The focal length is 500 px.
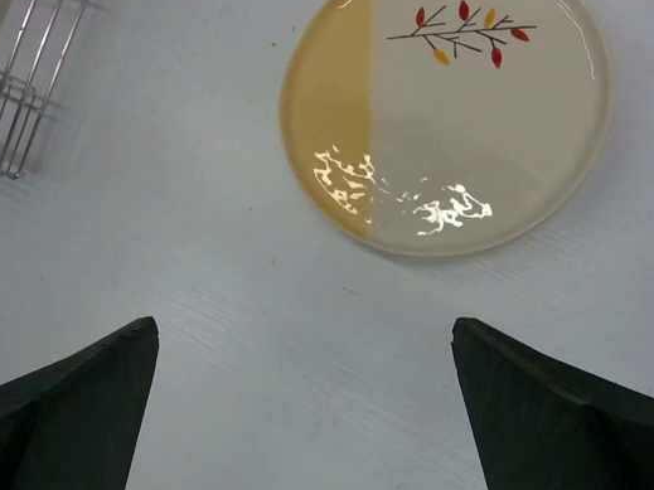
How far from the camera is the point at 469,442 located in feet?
1.13

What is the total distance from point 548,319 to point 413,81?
0.18 meters

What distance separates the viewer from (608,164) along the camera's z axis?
1.109 ft

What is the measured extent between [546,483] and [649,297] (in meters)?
0.29

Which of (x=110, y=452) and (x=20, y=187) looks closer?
(x=110, y=452)

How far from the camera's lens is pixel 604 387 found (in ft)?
0.30

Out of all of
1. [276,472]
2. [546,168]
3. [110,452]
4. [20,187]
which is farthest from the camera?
[20,187]

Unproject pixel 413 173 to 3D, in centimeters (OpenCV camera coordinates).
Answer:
(5.7, -4.7, 32.7)

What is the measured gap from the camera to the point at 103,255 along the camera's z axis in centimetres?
42.0

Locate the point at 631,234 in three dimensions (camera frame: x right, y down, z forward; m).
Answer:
(0.201, -0.007, 0.332)

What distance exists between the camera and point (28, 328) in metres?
0.43

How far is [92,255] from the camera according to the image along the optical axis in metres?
0.42

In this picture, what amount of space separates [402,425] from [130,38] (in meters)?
0.39

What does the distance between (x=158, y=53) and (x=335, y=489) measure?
15.03 inches

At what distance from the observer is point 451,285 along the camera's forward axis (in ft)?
1.16

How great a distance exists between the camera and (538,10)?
0.32 metres

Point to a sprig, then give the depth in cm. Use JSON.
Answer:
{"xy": [463, 33], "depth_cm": 32.7}

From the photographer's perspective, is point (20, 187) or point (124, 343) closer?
point (124, 343)
